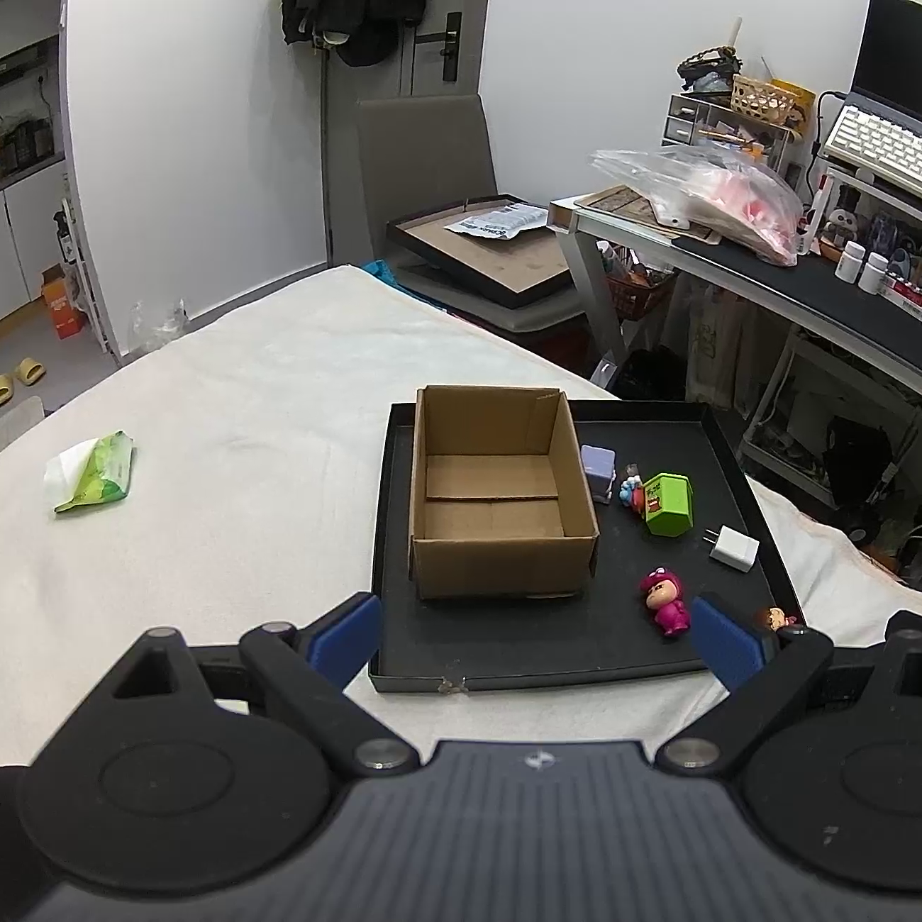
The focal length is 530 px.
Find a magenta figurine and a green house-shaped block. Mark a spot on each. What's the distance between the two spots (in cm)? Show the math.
Magenta figurine: pixel (663, 590), depth ~ 45.4 cm
Green house-shaped block: pixel (667, 491), depth ~ 51.9 cm
Offset across the image ~ 8.8 cm
Depth offset = 51.9 - 45.4 = 6.5 cm
Straight-line distance = sqrt(offset across the image**2 + depth offset**2) = sqrt(8.8**2 + 6.5**2) = 10.9 cm
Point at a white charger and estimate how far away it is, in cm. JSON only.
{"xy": [734, 549], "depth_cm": 50.8}
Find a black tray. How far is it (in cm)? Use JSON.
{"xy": [600, 635], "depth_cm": 44.9}
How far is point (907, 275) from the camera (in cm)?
61.6
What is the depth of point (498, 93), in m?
1.028
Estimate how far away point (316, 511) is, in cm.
50.7
